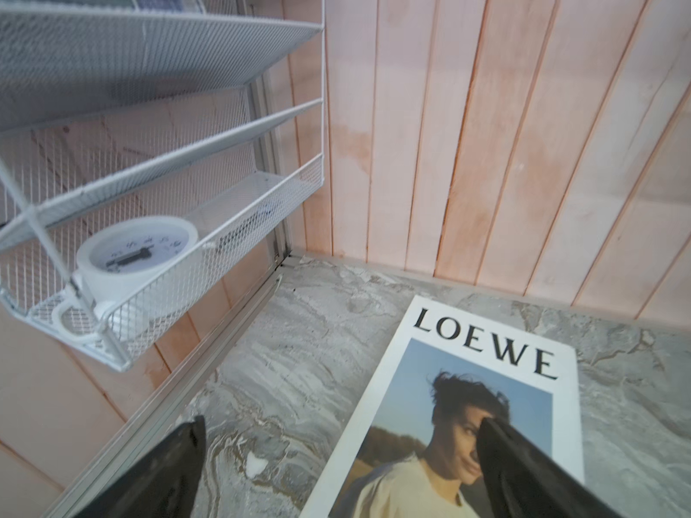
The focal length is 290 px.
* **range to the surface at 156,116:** 295 mm
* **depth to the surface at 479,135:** 373 mm
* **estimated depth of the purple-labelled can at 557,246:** Not visible
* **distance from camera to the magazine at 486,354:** 295 mm
